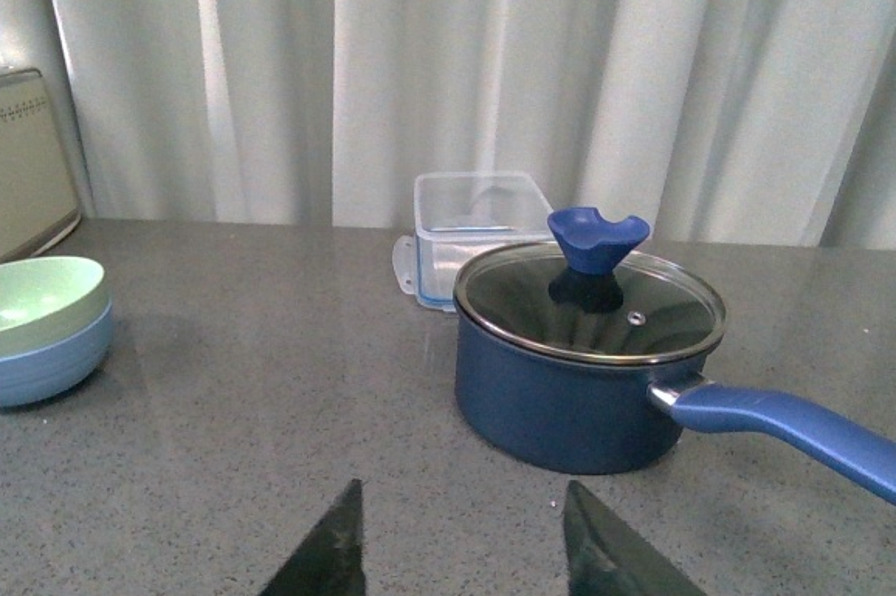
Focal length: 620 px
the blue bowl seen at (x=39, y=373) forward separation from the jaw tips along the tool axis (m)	0.27
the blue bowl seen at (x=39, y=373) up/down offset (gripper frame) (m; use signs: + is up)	-0.14
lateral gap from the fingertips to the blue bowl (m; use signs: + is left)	0.25
